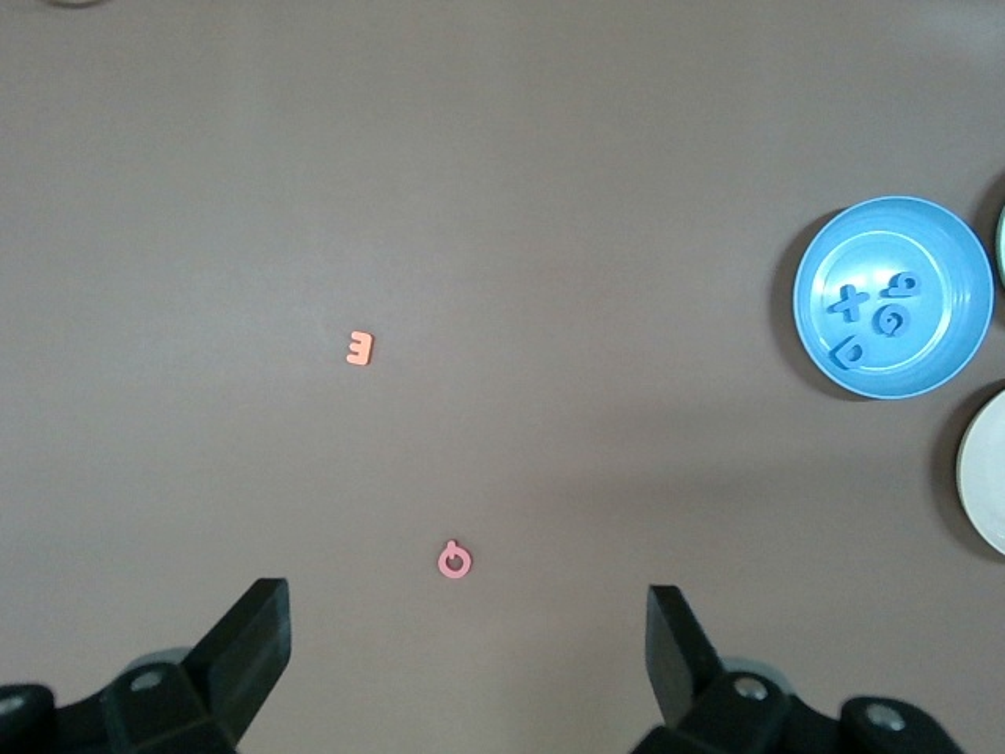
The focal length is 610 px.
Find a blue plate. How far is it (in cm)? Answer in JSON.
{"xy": [895, 286], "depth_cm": 60.6}
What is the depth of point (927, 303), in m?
0.606
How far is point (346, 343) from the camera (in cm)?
61.4
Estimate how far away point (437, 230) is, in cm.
60.9
